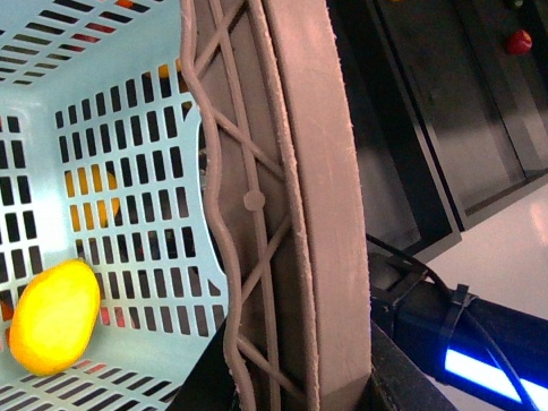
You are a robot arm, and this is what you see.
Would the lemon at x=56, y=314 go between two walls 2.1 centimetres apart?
nope
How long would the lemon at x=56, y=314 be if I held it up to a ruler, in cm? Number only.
8.1
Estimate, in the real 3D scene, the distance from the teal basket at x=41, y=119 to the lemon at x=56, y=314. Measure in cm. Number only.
14.6
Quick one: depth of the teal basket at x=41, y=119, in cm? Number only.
33.9
